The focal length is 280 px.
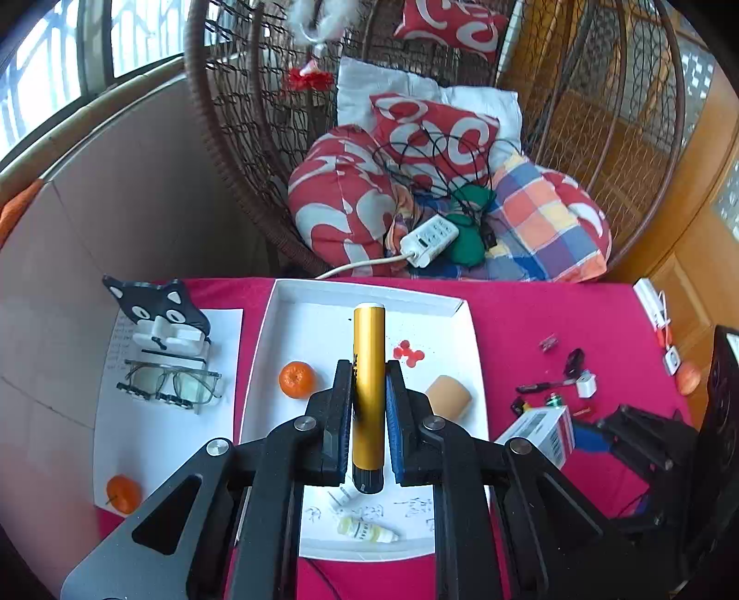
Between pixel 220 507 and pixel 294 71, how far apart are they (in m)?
0.557

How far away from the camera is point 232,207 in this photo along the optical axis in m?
0.773

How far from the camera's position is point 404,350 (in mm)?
363

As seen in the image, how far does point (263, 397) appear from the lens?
0.294 metres

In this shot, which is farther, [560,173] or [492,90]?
[492,90]

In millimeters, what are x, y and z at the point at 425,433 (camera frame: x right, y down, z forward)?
(17, 38, 74)

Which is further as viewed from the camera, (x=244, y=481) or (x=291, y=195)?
(x=291, y=195)

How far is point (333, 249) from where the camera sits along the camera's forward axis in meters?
0.403

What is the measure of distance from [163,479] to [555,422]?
14.63 inches

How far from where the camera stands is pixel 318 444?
73 mm

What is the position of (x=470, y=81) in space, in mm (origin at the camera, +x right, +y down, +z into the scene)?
(354, -743, 699)

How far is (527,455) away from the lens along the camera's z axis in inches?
2.32

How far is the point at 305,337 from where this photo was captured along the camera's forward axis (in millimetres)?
352

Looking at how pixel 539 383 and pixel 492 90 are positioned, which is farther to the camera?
pixel 492 90

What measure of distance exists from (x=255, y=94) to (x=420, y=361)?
19.96 inches

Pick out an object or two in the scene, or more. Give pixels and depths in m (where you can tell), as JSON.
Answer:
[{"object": "cat-shaped stand", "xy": [157, 319], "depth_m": 0.261}, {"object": "white tray", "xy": [287, 323], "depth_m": 0.358}, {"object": "gold tube", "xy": [368, 388], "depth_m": 0.102}, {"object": "small dropper bottle", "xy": [365, 531], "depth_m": 0.216}, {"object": "white sheet", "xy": [134, 425]}, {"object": "tangerine", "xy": [297, 380], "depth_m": 0.289}]

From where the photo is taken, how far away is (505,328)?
409mm

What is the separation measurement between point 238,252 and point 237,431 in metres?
0.686
